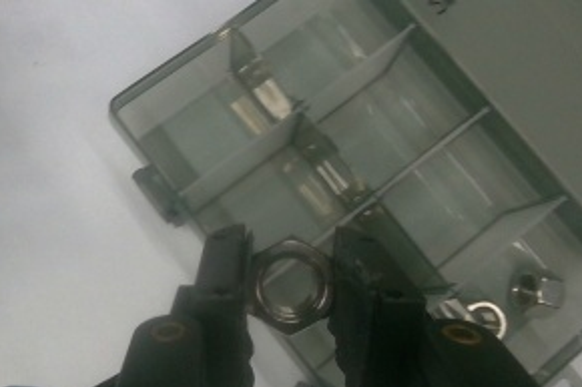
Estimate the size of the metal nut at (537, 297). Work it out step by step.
True span ≈ 2.1 cm
Edges: (537, 273), (537, 317)
Span in pixels = 317 - 273 = 44 px
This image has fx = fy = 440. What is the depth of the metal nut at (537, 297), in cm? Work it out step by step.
Distance from the camera = focal length × true span / span in pixels = 440 × 2.1 / 44 = 21.0 cm
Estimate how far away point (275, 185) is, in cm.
21.7
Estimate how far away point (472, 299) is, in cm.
21.1
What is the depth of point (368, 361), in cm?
7.1
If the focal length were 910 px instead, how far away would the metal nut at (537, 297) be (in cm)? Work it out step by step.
Distance from the camera = focal length × true span / span in pixels = 910 × 2.1 / 44 = 43.4 cm
